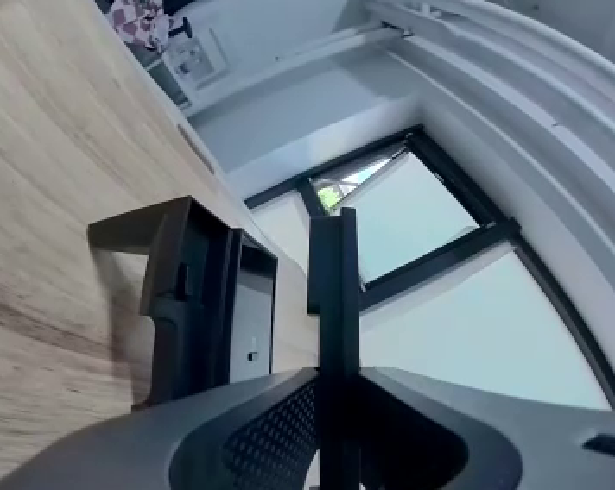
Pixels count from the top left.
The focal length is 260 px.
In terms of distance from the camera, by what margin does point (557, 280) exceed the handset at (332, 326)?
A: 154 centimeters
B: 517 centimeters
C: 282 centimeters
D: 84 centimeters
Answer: D: 84 centimeters
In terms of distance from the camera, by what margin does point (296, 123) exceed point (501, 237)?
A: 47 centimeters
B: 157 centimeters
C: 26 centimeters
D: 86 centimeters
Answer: A: 47 centimeters
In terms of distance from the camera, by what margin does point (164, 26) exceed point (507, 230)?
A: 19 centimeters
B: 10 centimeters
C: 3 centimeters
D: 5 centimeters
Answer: A: 19 centimeters
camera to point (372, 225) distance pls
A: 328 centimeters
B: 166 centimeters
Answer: B: 166 centimeters
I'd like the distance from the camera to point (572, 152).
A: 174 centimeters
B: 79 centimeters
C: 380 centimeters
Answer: B: 79 centimeters
